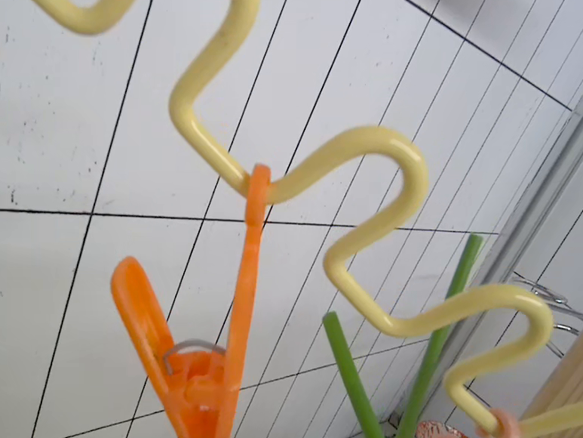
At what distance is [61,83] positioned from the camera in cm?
21.0

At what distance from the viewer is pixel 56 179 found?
0.752 feet

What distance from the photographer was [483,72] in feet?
1.50

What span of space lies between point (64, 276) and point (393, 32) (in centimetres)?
25.1

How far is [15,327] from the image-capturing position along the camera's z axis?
0.25m

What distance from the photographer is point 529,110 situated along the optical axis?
0.56 meters

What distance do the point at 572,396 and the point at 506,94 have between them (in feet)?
0.87

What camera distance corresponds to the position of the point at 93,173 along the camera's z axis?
241 mm

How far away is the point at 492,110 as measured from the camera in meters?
0.50

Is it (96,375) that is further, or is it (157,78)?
(96,375)

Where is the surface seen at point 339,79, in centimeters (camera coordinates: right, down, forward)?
(2.9, -8.2, 33.5)

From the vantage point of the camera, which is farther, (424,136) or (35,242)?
(424,136)

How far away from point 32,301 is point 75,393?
0.08 m

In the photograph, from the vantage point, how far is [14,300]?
24.2 centimetres

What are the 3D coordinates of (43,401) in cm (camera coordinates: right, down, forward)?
(-14.9, 10.3, 28.5)

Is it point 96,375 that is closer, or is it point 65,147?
point 65,147

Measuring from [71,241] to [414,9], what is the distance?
258mm

